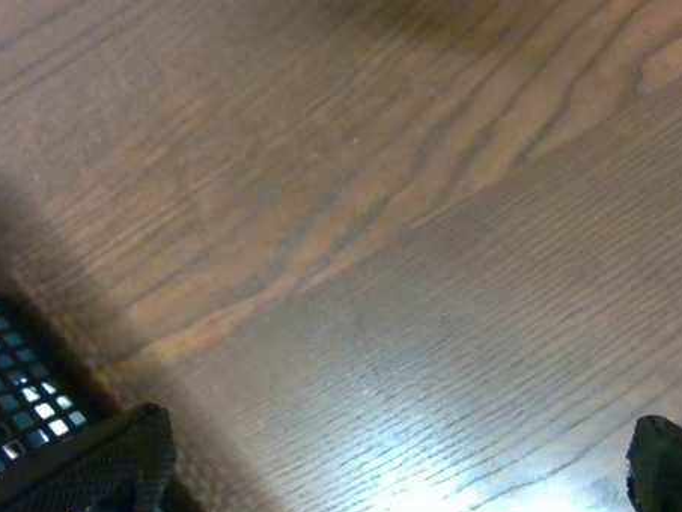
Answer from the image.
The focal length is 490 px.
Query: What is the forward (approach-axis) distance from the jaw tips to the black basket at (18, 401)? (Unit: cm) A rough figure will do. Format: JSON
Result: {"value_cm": 14}
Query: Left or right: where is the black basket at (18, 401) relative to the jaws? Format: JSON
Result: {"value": "left"}
